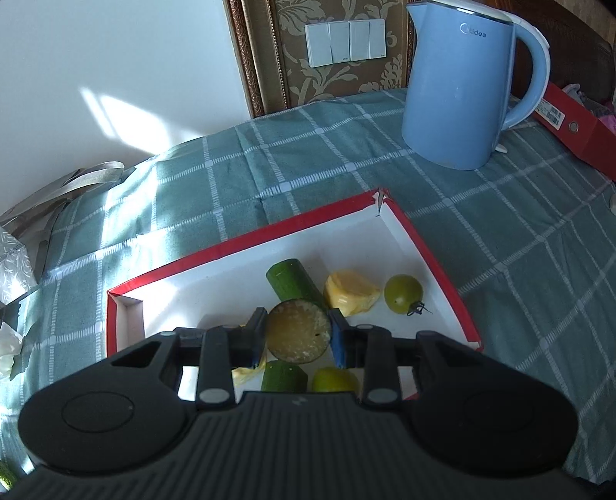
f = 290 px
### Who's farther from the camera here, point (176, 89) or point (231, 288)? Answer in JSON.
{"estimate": "point (176, 89)"}

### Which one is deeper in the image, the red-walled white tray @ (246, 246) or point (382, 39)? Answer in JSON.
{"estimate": "point (382, 39)"}

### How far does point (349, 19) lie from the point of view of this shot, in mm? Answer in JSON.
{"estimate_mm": 415}

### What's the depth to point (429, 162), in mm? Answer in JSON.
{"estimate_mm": 362}

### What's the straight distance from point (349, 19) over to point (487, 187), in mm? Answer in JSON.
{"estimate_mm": 393}

